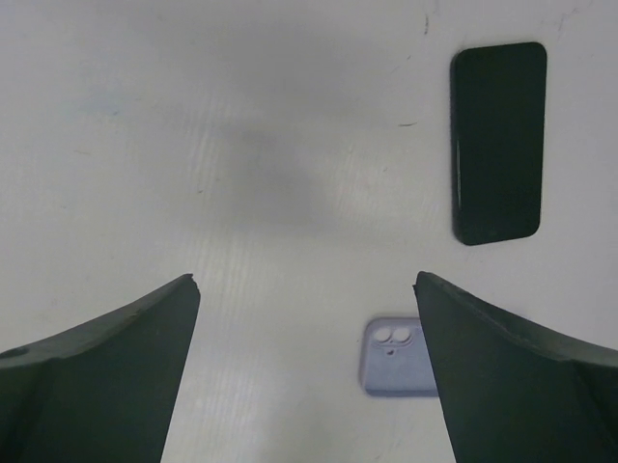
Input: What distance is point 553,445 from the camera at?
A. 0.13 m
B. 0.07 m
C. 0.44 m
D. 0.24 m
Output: B
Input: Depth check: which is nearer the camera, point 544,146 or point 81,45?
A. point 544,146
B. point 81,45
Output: B
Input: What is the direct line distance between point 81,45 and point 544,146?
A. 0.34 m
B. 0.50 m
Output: A
